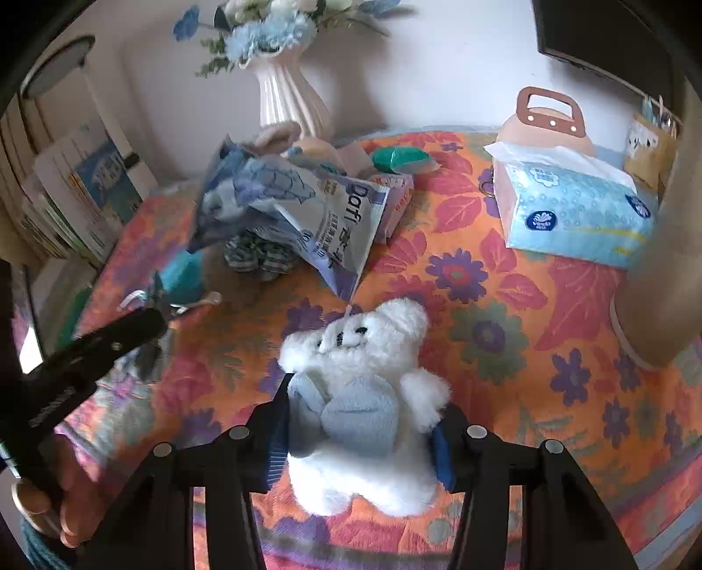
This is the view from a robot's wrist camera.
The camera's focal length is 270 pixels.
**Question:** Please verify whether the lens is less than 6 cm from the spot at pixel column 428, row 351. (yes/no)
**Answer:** No

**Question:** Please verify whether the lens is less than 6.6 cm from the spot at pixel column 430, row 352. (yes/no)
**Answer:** No

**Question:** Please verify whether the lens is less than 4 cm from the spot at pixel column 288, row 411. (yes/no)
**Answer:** No

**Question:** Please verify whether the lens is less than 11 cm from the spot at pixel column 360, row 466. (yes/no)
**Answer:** Yes

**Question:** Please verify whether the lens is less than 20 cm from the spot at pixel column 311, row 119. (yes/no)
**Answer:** No

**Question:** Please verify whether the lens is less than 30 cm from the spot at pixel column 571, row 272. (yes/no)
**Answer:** Yes

